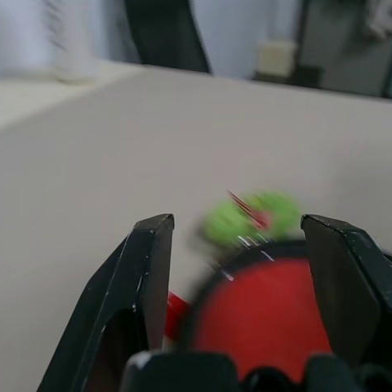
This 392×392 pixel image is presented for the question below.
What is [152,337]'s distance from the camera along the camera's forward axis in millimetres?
67

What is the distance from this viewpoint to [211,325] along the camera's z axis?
7.15 inches

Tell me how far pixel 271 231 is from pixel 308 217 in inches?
6.14

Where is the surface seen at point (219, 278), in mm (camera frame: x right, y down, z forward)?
(16, 54, 212)

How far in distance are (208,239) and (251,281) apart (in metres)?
0.065

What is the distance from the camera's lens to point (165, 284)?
84 mm

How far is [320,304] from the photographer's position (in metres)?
0.085

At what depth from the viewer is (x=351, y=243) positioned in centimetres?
7.2

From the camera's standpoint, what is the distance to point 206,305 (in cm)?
19.4

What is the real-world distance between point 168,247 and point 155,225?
0.012 metres

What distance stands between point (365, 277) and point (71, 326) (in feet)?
0.191

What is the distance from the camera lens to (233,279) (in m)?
0.211

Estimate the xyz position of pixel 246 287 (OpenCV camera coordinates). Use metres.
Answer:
(0.032, 0.059, 0.205)

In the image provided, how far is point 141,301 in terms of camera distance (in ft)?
0.202

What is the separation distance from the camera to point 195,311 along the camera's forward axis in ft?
0.620

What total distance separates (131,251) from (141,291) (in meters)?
0.012

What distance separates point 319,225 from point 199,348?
11.4 centimetres

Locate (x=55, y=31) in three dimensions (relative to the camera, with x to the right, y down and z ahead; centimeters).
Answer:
(-26.4, -31.0, 61.6)
